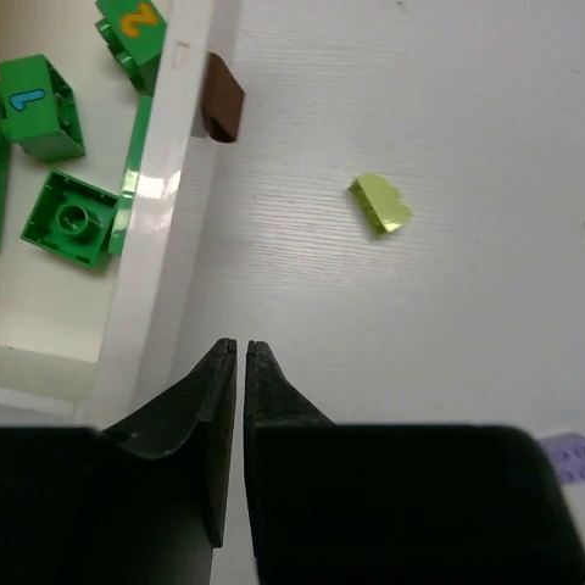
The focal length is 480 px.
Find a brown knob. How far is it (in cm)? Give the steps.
Position in the image: (224, 102)
Endpoints: (213, 139), (228, 67)
Size in the image = √((228 - 213)² + (139 - 67)²) = 74 px
Actual size ≈ 2.7 cm
Distance = focal length · actual size / size in the image = 480 · 2.7 / 74 = 17.5 cm
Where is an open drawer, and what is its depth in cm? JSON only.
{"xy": [161, 232], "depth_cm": 15.2}
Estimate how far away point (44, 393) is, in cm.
15.4
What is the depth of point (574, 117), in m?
0.381
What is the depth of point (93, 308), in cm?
21.6
